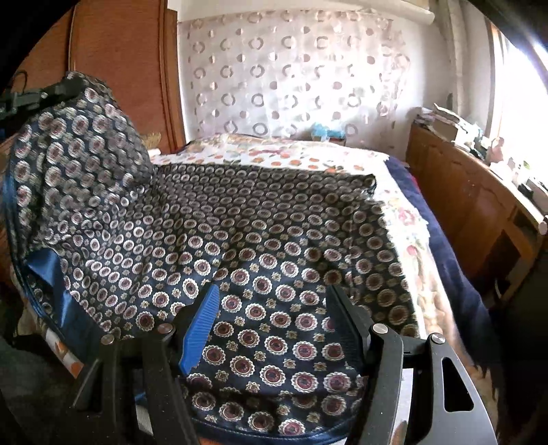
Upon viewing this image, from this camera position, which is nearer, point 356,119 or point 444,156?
point 444,156

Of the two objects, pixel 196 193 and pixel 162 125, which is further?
pixel 162 125

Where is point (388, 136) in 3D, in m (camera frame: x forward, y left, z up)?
(1.793, -1.178, 1.014)

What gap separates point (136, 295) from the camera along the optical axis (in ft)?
0.529

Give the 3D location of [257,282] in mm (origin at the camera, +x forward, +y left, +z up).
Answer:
(182, 14, -41)

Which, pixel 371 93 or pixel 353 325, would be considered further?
pixel 371 93

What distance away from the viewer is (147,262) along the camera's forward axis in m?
0.194

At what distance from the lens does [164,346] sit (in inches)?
2.43

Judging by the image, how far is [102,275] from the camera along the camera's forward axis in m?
0.173

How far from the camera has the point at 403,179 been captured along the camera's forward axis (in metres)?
1.042

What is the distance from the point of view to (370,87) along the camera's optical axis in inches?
59.99

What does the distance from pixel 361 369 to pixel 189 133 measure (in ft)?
8.785

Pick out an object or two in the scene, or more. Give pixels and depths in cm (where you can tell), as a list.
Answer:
- bed (404, 219): 75.6 cm
- plain blue lining strip (51, 270)
- patterned garment (260, 239): 21.9 cm

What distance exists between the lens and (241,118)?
6.579 feet

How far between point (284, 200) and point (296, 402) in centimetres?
22.5

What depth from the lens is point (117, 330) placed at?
13.1 centimetres

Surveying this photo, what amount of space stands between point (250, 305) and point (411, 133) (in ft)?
7.744

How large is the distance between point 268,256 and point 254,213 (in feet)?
0.228
